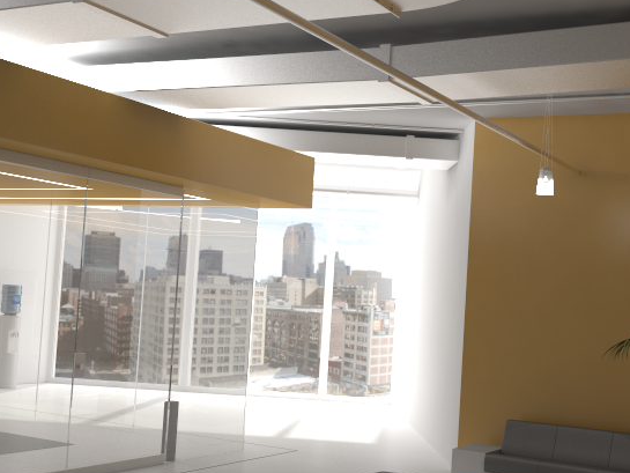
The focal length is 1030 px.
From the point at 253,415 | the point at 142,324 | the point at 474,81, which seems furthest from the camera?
the point at 253,415

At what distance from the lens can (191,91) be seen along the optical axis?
10246 millimetres

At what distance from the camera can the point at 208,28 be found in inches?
316

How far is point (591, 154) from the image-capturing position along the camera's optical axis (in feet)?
41.2

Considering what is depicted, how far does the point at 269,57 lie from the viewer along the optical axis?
967 cm

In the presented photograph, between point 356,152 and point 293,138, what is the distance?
0.91 metres

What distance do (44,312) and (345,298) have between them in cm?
1148

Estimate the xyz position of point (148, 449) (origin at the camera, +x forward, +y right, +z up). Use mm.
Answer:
(11772, -1927, -2462)

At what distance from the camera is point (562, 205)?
12.7 meters

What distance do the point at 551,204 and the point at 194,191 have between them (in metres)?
4.39

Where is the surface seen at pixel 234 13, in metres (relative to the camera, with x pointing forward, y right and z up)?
(7.57, -0.60, 1.65)

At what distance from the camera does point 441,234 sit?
1564 centimetres

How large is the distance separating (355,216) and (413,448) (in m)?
7.31

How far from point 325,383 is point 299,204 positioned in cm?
807

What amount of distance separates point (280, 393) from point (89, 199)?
11.0 metres

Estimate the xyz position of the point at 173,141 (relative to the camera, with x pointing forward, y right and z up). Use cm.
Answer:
(1122, -155, 104)

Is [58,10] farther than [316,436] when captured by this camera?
No

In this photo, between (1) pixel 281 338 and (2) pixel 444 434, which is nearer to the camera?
(2) pixel 444 434

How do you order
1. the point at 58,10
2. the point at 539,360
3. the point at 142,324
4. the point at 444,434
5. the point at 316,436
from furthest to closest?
the point at 316,436, the point at 444,434, the point at 539,360, the point at 142,324, the point at 58,10

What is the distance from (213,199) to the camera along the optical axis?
12.8m

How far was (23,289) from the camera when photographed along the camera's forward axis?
9.95 m

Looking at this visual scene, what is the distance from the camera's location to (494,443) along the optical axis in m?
12.8

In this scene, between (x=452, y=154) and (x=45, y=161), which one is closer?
(x=45, y=161)
